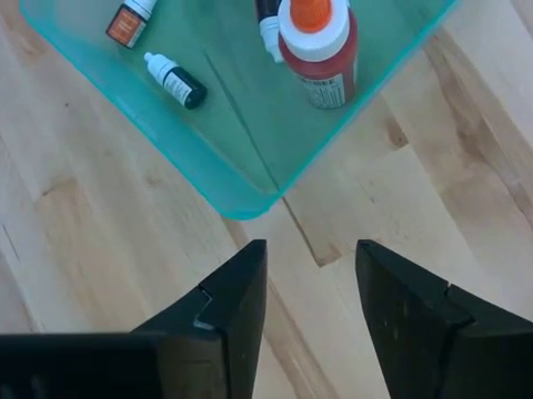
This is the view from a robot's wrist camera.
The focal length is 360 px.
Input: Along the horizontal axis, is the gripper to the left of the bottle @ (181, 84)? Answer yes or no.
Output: No
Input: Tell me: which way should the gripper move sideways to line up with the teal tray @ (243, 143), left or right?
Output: left
